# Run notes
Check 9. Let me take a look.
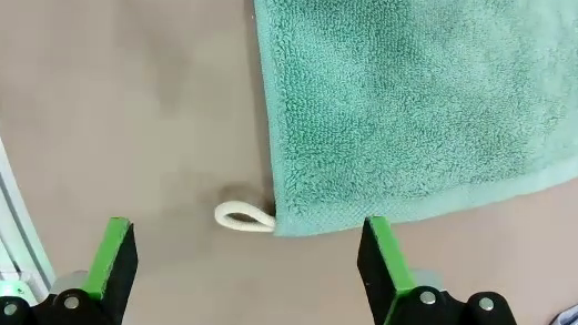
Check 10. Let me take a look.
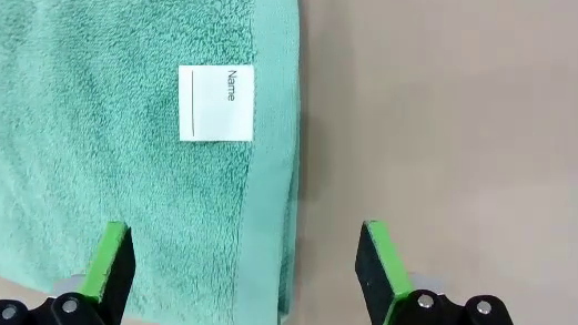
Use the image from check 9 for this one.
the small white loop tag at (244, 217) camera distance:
8 inches
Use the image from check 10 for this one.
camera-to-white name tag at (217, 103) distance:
7 inches
